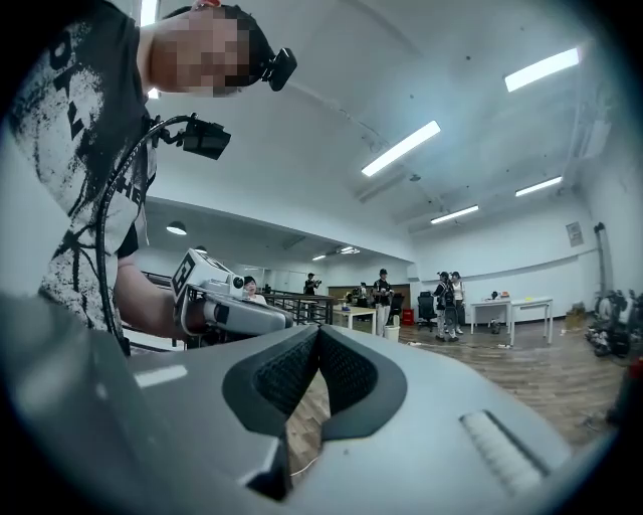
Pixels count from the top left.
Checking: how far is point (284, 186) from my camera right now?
2.95 meters
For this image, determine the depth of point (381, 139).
2.14 meters
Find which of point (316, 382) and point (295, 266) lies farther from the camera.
point (295, 266)
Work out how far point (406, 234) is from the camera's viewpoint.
4.76 meters
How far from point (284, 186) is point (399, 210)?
2.95 meters
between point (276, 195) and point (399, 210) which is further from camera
point (399, 210)
